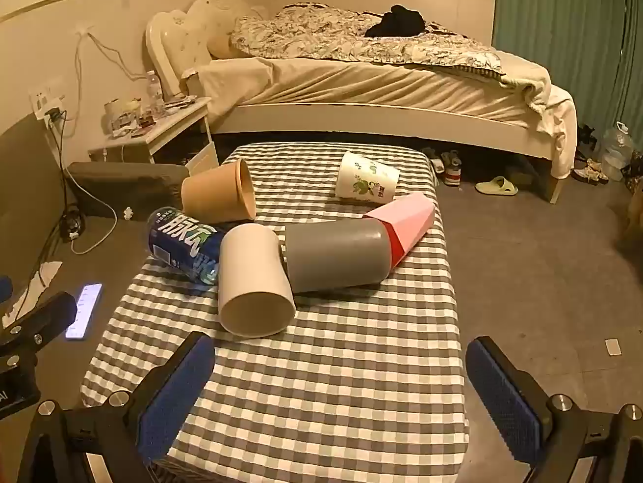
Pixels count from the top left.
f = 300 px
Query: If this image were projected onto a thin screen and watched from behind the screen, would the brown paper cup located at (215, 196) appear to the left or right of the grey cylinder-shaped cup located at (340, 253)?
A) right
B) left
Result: A)
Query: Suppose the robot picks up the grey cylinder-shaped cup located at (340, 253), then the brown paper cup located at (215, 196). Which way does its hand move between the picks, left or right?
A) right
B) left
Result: B)
